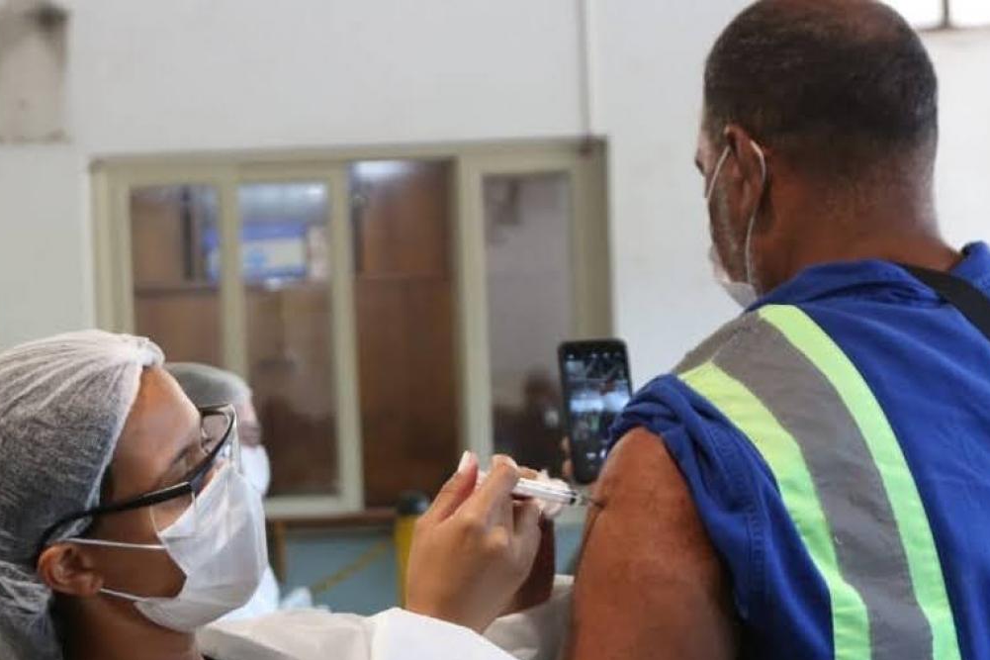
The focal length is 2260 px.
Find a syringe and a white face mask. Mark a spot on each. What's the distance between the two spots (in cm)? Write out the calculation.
Syringe: pixel (546, 492), depth ≈ 155.0 cm
White face mask: pixel (208, 554), depth ≈ 169.5 cm
Gap across the image ≈ 25.6 cm
Depth gap = 169.5 − 155.0 = 14.5 cm
Straight-line distance = √(gap across the image² + depth gap²) = √(25.6² + 14.5²) = 29.4 cm
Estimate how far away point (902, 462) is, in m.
1.393
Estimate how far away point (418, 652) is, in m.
1.465
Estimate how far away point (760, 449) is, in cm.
138.1
